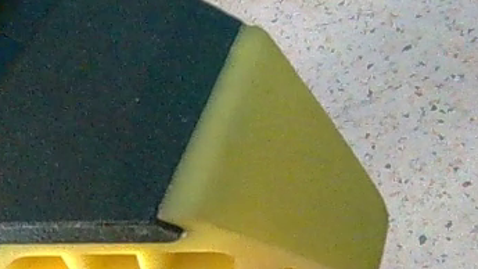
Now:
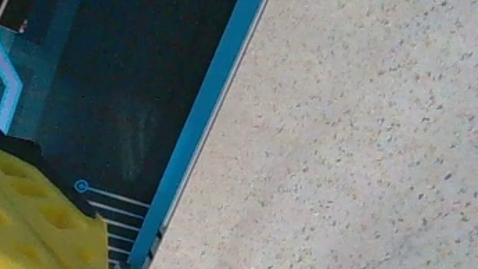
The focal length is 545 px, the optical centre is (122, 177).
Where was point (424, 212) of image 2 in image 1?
[371, 83]
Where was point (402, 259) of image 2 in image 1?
hidden
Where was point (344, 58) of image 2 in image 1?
out of view
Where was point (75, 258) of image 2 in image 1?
moved
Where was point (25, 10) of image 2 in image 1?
moved
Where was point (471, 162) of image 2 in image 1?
[438, 34]
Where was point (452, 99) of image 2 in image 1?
out of view
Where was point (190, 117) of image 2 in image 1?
out of view
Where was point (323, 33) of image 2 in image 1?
out of view
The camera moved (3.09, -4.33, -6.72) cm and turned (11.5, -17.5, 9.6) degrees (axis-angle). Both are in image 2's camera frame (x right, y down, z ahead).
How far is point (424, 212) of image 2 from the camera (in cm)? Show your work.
Same point in image 1: (371, 83)
Lens distortion: small
Without the rotation = (371, 83) rotated by (-11.5, 17.5, -9.6) degrees = (587, 122)
Disparity in x = 587 - 424 = 163 px
Pixels from centre = 587 - 122 = 465 px
Depth = (focal length · move right - pixels from centre · move ahead) / disparity = (545 · 3.09 - 465 · (-6.72)) / 163 = (1684.05 - (-3124.8)) / 163 = 4808.85 / 163 = 29.5 cm
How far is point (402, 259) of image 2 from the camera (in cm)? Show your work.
Same point in image 1: hidden, so can't triangulate
Depth ≈ 30.2 cm
